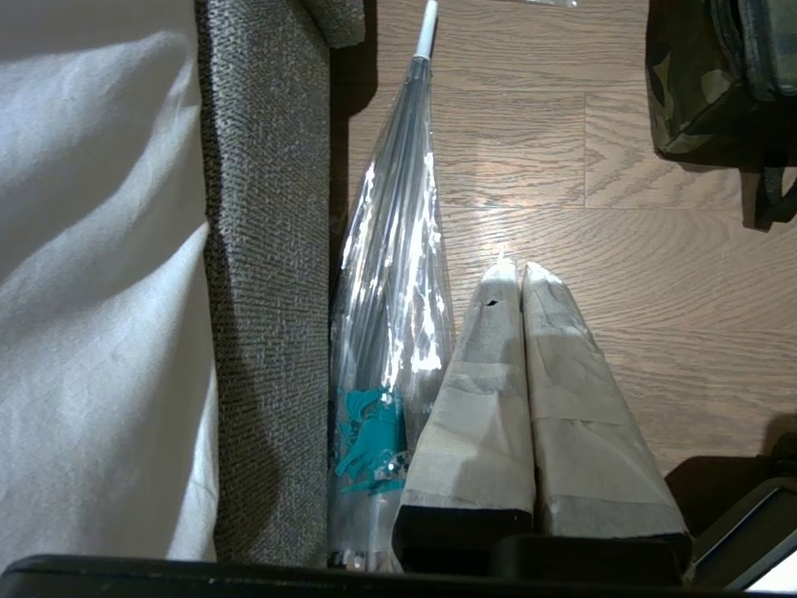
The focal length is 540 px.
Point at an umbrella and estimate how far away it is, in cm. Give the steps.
Pixel: (390, 314)
Edges: (338, 284), (446, 286)
Size in the image = sqrt((446 - 338)^2 + (286 - 284)^2) = 108 px
True size ≈ 11.1 cm
Depth = focal length * true size / size in the image = 540 * 11.1 / 108 = 55.5 cm
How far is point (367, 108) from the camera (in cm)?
60.4
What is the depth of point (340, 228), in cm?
58.6
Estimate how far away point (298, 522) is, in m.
0.394
